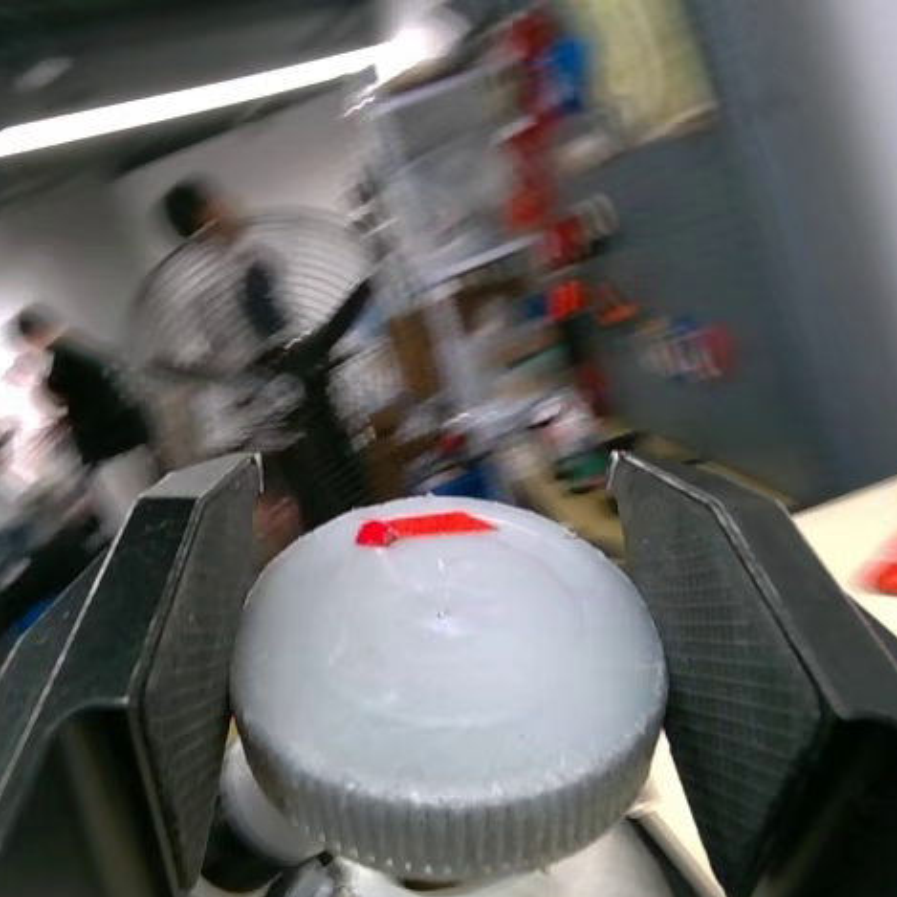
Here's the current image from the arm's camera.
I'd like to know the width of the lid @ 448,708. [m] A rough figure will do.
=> That'd be about 0.05 m.
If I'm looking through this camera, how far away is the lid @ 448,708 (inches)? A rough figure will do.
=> Depth: 3 in.
